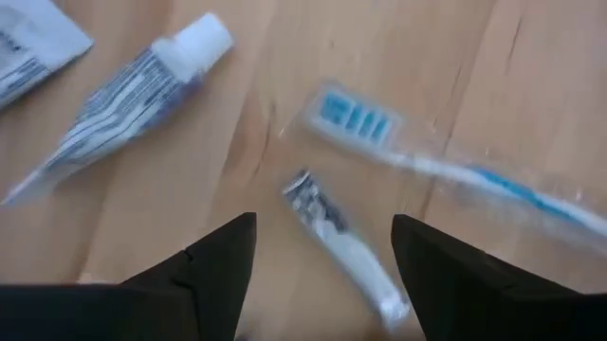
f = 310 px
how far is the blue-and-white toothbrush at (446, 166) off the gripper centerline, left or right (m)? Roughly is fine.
right: 0.05 meters

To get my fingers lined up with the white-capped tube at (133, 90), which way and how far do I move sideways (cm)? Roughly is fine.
left: 7 centimeters

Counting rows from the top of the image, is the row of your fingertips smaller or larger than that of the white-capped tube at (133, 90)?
larger

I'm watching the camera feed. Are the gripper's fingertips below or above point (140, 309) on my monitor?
above

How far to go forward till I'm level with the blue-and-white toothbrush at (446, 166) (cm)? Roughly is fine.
around 3 centimeters

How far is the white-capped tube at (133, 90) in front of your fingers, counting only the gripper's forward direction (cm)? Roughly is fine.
around 2 centimeters

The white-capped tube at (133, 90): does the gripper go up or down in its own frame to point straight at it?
up

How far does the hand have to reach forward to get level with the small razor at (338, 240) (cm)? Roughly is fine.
around 1 centimeter

